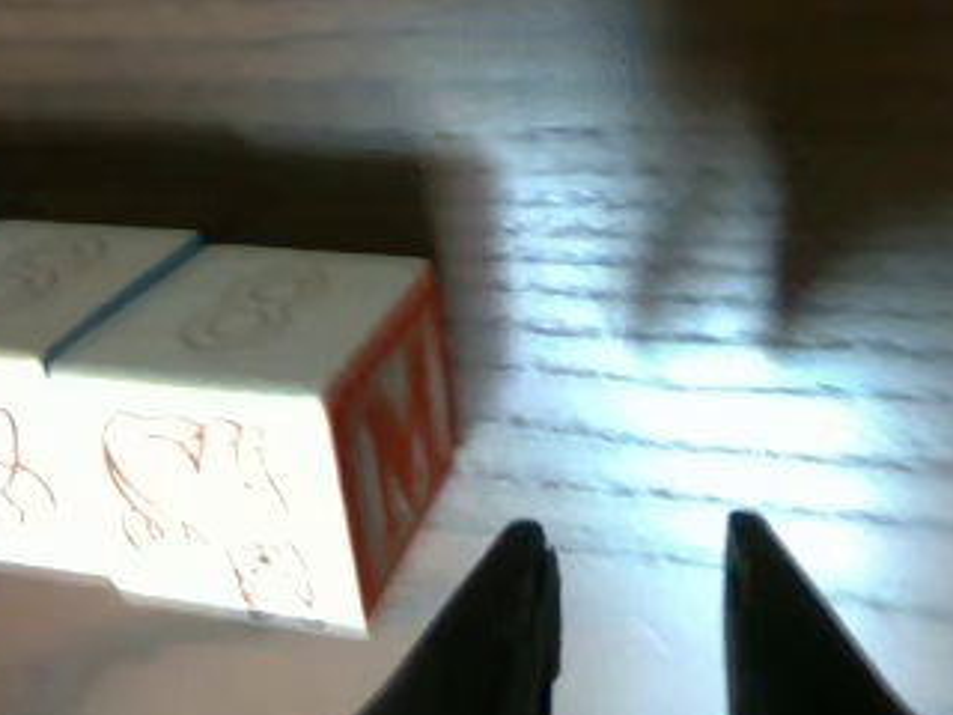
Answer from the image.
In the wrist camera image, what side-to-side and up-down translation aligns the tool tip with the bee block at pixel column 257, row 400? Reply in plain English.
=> Move 3.4cm left and 2.0cm up.
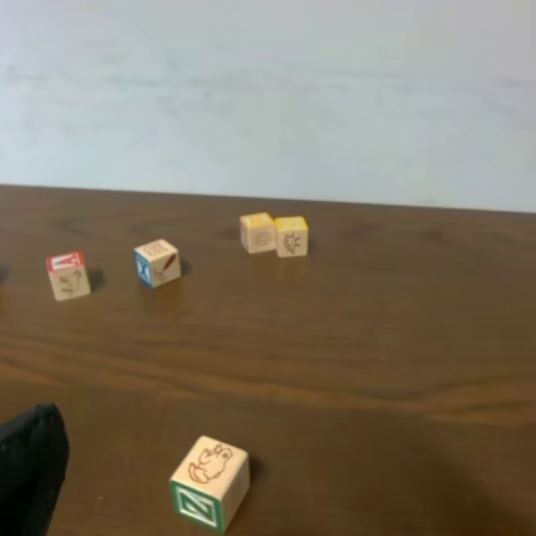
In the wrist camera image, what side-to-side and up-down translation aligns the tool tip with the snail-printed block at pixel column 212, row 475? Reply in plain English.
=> Move 4.2cm left and 12.6cm down.
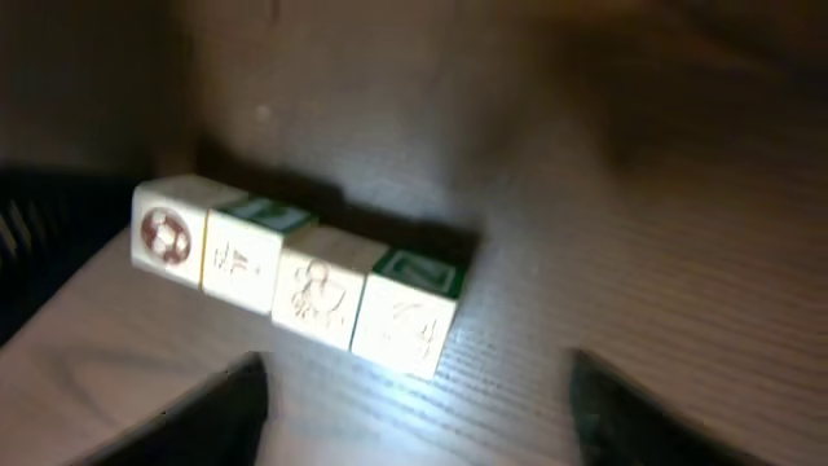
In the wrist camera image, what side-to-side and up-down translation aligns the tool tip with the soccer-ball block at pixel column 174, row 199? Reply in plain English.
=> Move 8.1cm left and 2.1cm up.
